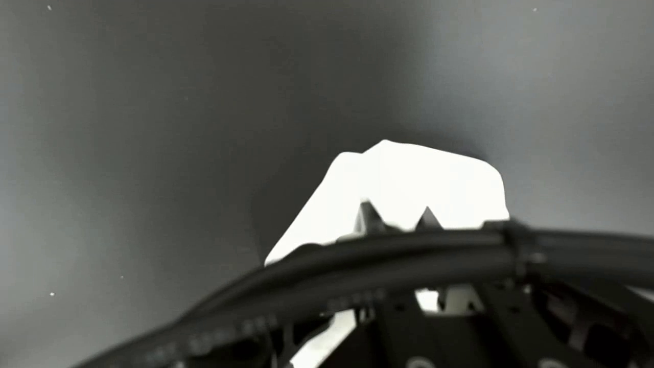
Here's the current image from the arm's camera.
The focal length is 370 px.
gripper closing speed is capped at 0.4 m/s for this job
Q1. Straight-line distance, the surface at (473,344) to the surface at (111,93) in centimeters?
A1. 20.7cm.

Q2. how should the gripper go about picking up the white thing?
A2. pinch it gently and lift slowly

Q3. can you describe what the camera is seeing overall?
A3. a bright white, irregularly shaped item lies on a plain grey surface. dark gripper parts and a thick black cable cover the bottom of the view, with two pointed tips sticking up in front of the white item.

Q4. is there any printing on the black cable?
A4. yes, faint blurry lettering

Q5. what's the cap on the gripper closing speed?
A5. the gripper closing speed is capped at 0.4 m/s.

